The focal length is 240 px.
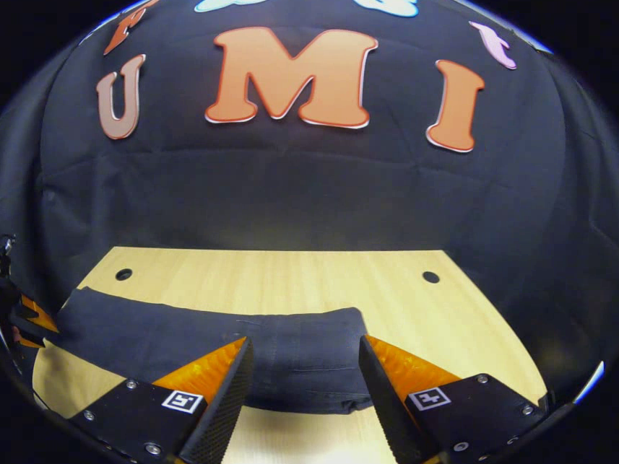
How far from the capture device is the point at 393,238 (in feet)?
2.205

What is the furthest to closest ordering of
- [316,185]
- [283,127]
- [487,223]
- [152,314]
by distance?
1. [487,223]
2. [316,185]
3. [283,127]
4. [152,314]

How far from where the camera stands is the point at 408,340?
14.85 inches

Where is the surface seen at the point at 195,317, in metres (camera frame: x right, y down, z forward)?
(-0.221, 0.187, 0.382)

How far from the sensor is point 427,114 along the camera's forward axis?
430 millimetres

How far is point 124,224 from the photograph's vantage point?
0.557 meters

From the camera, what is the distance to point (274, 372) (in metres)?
0.284

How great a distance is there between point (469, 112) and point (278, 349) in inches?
29.24

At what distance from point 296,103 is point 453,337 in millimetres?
651

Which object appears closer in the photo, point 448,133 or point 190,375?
point 190,375

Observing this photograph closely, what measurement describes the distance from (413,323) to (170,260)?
644 millimetres

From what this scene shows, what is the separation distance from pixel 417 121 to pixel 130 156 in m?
0.722

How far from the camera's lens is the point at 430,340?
374mm

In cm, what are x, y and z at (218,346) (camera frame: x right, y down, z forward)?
(-15.4, 21.8, 32.7)

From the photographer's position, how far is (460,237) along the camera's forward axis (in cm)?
69.6

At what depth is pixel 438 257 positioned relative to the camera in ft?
2.288

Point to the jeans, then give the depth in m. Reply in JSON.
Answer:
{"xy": [300, 353], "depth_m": 0.320}

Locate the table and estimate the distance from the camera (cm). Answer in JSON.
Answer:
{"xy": [286, 275], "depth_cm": 55.8}

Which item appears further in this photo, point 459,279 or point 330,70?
point 459,279
